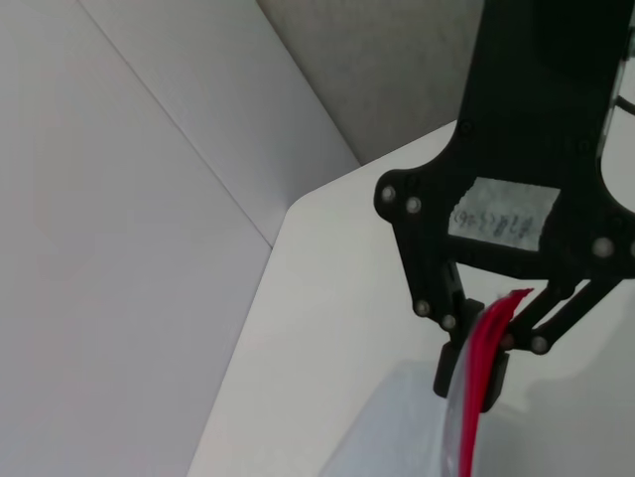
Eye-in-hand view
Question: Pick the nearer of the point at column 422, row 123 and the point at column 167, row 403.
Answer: the point at column 167, row 403

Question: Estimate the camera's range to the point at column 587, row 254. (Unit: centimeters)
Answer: 11.8 cm

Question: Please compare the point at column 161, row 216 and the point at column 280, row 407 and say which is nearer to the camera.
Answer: the point at column 280, row 407

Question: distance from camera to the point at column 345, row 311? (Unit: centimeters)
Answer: 48.7 cm

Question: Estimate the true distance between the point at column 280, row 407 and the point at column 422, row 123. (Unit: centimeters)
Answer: 58.4 cm

